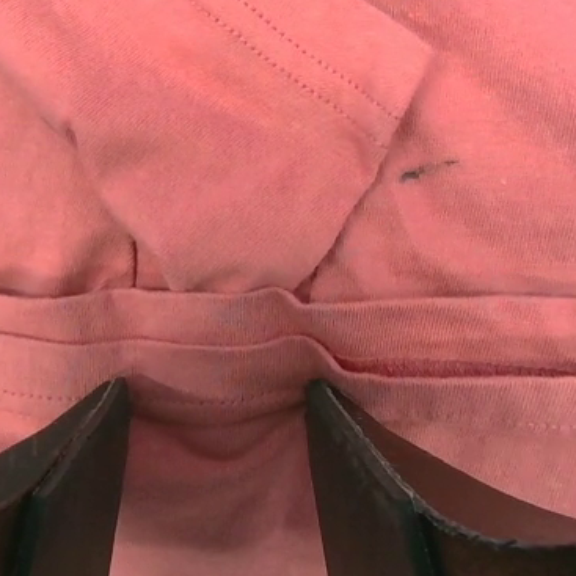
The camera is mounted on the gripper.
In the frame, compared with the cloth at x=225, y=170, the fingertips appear lower.
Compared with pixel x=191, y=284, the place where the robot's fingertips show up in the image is lower.
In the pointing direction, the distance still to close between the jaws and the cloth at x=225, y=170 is 1.2 inches.
